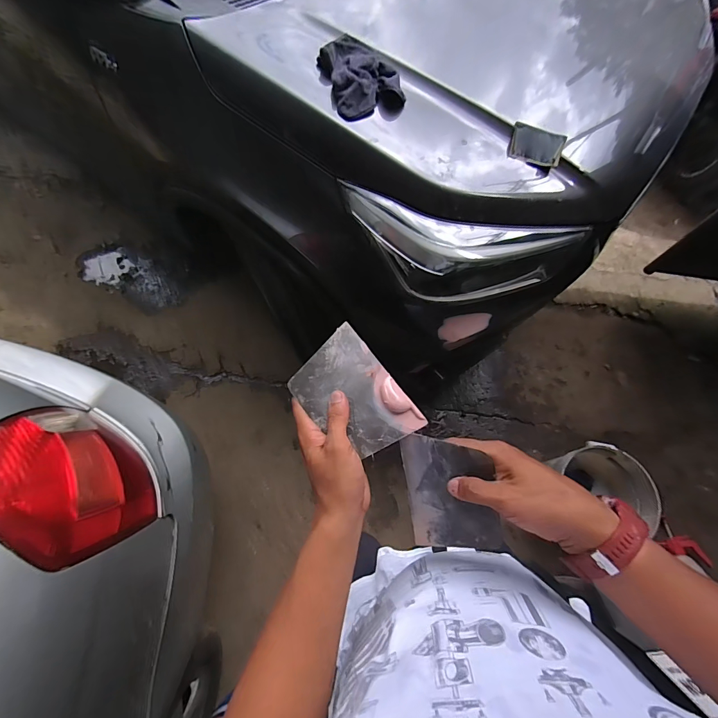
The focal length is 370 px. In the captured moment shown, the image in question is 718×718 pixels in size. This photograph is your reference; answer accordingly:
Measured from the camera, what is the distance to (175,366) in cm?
158.2

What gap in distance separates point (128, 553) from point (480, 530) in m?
0.642

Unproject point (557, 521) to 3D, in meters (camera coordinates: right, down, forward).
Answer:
(0.174, 0.143, 0.323)

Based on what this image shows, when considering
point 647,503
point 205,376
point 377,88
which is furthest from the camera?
point 205,376

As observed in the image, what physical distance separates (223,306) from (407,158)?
1121mm

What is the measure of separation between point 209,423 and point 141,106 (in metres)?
1.062

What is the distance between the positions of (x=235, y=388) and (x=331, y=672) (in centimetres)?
133.1

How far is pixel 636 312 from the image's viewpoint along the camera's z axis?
1.692 meters

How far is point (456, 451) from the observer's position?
378mm

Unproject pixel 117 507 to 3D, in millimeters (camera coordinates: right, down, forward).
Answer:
(-432, 264, 655)

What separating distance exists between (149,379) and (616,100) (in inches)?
87.89

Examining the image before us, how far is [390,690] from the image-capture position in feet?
0.877

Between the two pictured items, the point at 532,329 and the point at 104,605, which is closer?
the point at 104,605

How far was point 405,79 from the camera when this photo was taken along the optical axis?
2.357 ft

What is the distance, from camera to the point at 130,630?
0.665 m

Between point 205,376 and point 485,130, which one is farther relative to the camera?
point 205,376

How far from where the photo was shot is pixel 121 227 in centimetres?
180.5

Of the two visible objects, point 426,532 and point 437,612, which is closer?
point 437,612

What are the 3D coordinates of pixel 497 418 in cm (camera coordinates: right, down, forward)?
(58.0, 24.9, 153.7)

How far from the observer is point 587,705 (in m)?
0.237

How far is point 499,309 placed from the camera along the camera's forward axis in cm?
114.3

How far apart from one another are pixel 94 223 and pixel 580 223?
2.054 m

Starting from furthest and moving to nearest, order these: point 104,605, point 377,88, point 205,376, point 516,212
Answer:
point 205,376 → point 516,212 → point 377,88 → point 104,605
